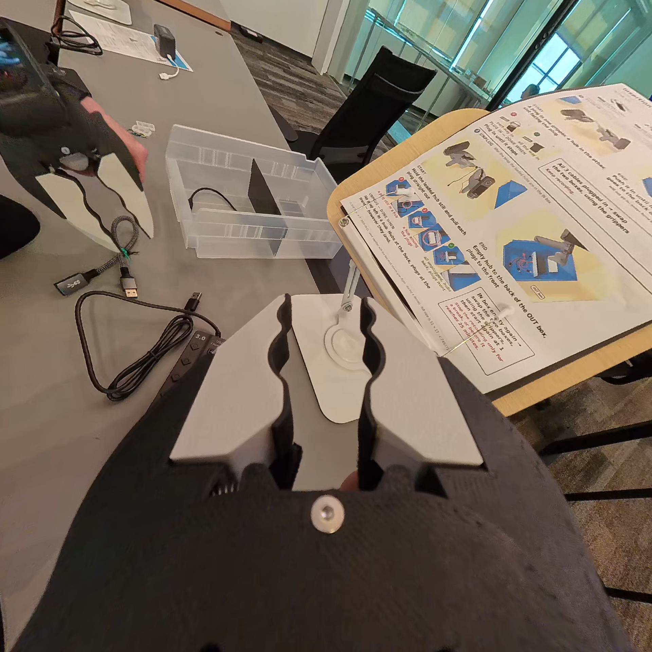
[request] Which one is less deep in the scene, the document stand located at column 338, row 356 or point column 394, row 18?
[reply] the document stand located at column 338, row 356
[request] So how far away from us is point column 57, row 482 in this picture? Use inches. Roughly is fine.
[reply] 10in
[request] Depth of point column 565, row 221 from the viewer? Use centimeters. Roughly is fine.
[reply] 28cm
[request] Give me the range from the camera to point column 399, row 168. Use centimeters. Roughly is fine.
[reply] 35cm
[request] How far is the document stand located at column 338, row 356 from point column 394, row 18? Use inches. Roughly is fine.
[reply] 242in
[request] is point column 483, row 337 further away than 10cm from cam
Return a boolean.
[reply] true
